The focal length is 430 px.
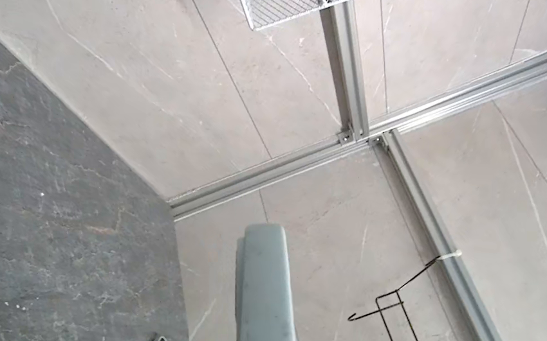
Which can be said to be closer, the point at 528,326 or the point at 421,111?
the point at 528,326

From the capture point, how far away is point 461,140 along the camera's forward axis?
85.7 centimetres

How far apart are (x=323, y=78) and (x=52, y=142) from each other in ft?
1.441

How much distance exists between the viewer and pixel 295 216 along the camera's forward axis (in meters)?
0.877

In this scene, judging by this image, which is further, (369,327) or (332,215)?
(332,215)

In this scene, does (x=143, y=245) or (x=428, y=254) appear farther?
(x=428, y=254)

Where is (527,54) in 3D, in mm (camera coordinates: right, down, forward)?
(498, -212, 853)

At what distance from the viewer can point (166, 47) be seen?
0.619m

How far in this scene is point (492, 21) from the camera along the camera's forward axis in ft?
2.466

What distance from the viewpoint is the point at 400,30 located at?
2.338ft

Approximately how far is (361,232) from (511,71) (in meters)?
0.429

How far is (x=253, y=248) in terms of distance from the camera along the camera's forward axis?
0.103m

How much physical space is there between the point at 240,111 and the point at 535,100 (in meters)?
0.581

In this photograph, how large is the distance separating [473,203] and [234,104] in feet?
1.531

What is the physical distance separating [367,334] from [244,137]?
1.309 ft

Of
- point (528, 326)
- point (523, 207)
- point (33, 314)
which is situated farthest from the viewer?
point (523, 207)

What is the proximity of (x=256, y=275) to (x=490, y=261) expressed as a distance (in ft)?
2.486

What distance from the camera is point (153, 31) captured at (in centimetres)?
59.3

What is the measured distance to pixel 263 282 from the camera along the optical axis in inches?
3.68

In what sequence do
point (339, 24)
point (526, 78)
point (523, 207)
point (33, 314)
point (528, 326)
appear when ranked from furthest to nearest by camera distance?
point (526, 78)
point (523, 207)
point (528, 326)
point (339, 24)
point (33, 314)

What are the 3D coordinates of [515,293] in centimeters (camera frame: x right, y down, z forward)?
(39.8, 18.9, 71.0)

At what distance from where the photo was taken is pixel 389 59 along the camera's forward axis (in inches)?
29.83

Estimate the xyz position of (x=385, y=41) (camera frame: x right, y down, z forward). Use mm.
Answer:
(187, -201, 722)
